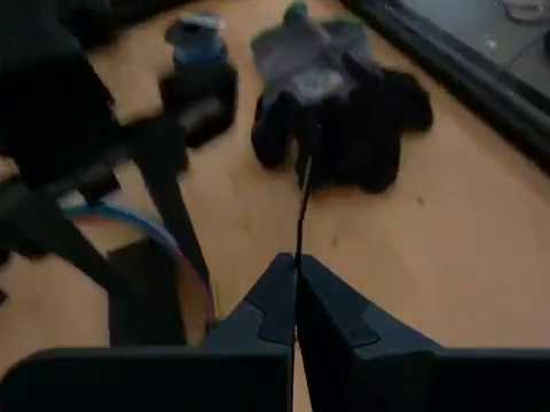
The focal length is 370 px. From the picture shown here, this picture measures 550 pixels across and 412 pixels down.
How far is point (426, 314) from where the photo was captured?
0.244 m

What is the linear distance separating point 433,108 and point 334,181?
130mm

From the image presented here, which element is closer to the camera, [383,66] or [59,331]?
[59,331]

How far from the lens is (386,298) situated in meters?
0.254

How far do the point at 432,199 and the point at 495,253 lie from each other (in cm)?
5.9

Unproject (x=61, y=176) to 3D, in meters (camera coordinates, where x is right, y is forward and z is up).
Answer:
(-0.108, 0.183, 0.015)

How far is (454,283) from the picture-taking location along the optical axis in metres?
0.254

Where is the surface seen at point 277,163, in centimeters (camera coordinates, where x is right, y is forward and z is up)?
(0.2, 32.5, 3.7)

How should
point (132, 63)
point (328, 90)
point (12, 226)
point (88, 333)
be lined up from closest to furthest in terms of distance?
point (12, 226), point (88, 333), point (328, 90), point (132, 63)

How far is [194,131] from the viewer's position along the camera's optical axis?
22.8cm

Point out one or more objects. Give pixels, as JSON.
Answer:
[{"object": "thin zip tie", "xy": [300, 219]}]

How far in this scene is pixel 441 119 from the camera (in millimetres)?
337

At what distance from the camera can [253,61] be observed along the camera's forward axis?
41.7 cm

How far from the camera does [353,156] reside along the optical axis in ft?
0.929

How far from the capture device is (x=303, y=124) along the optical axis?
29.4cm

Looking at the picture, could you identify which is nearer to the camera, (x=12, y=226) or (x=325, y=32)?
(x=12, y=226)

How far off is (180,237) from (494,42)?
6.093 ft

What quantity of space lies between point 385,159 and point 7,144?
0.242 metres
